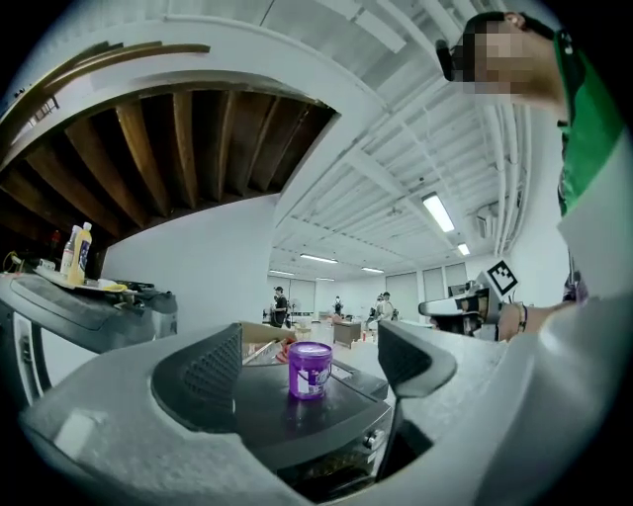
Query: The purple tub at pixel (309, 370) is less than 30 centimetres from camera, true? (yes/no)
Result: No.
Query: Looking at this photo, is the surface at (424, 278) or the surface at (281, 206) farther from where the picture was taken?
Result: The surface at (424, 278).
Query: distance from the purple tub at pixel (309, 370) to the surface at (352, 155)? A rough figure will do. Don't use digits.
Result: One hundred fifty-seven centimetres.
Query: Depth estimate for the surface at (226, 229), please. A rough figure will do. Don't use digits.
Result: One hundred forty-seven centimetres.
